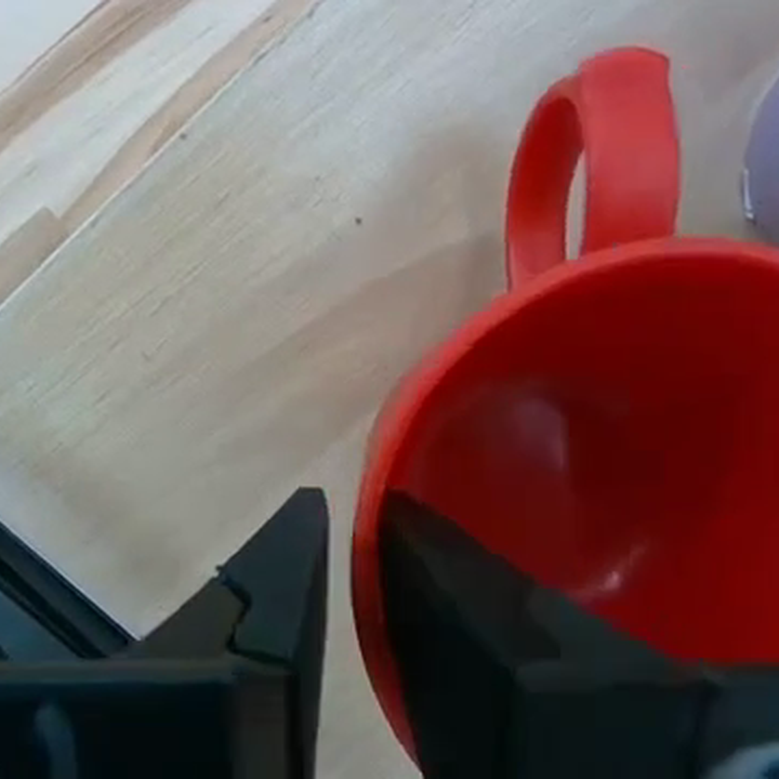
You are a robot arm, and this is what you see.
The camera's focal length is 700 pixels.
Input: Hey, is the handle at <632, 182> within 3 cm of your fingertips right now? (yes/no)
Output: No.
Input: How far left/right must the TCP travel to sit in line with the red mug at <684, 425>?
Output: Right by 6.1 cm.
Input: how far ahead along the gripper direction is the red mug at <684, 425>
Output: 2.1 cm.
